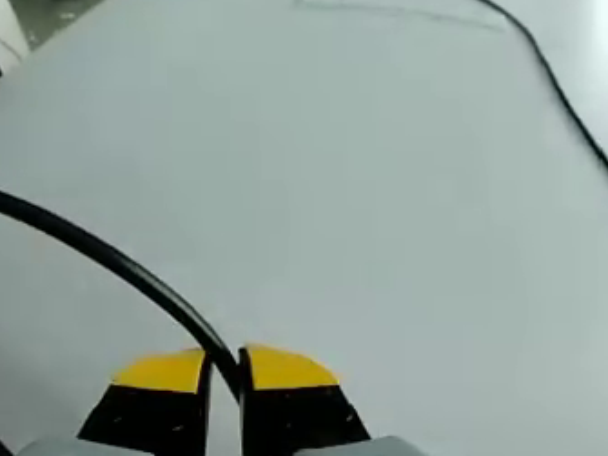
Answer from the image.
- Which is the closer of the two, the spot at pixel column 93, row 286 or the spot at pixel column 463, row 48?
(A) the spot at pixel column 463, row 48
(B) the spot at pixel column 93, row 286
- (B)
- If you stretched a string from the spot at pixel column 269, row 73 straight to the spot at pixel column 253, row 391, how long would it be?
(A) 34 cm
(B) 90 cm
(C) 56 cm
- (A)
- In this image, which is closer: the spot at pixel column 269, row 73 or the spot at pixel column 501, row 398?
(A) the spot at pixel column 501, row 398
(B) the spot at pixel column 269, row 73
- (A)
- Along the viewing direction, how far away is the spot at pixel column 253, row 391?
(A) 8 cm
(B) 17 cm
- (A)
- Camera distance of the spot at pixel column 489, row 209?
(A) 25 cm
(B) 13 cm
(C) 48 cm
- (A)
- Give me the range from the camera to the spot at pixel column 19, row 55.
(A) 13 cm
(B) 62 cm
(C) 28 cm
(D) 135 cm
- (D)
